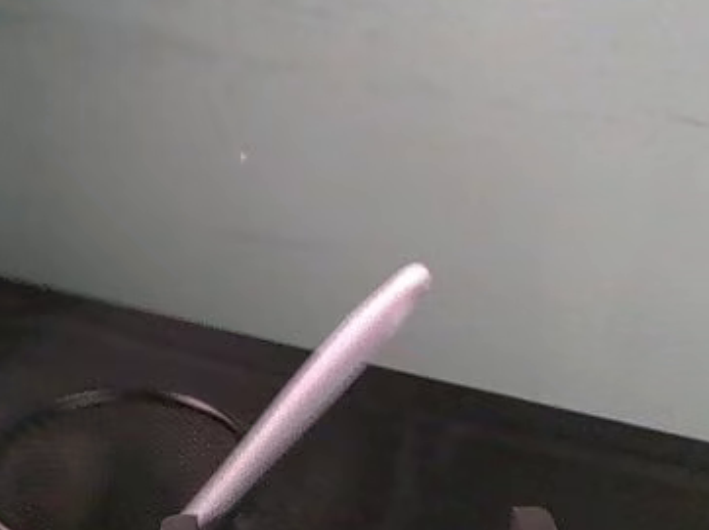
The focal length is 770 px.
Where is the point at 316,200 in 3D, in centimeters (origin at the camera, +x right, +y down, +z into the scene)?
(-4.1, -6.8, 81.4)

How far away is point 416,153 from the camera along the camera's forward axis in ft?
2.517

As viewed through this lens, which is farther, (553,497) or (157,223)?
(157,223)

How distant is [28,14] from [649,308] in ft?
2.371

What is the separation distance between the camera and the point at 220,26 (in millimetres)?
773

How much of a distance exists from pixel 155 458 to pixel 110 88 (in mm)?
643

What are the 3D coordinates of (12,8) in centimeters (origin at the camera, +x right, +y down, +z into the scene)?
(-38.2, -28.7, 82.9)

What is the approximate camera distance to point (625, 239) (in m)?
0.745

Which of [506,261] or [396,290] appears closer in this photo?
[396,290]

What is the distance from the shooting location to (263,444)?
21.0 centimetres

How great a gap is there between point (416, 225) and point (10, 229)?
1.686ft

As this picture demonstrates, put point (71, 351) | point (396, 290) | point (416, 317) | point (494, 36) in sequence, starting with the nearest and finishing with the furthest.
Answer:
point (396, 290) < point (71, 351) < point (494, 36) < point (416, 317)

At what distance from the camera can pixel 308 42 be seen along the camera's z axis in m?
0.756

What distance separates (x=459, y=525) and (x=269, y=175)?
1.661 feet

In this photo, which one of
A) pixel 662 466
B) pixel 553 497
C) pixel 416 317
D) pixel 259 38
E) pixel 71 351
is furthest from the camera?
pixel 416 317

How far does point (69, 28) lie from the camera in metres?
0.819

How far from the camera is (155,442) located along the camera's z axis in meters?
0.280

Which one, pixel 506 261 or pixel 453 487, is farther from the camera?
pixel 506 261

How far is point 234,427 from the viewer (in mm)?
268

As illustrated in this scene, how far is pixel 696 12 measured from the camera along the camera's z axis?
660 millimetres

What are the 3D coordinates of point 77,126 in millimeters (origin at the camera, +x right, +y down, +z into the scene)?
(-317, -159, 860)

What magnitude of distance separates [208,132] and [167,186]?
85mm

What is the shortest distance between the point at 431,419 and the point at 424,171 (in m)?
0.362
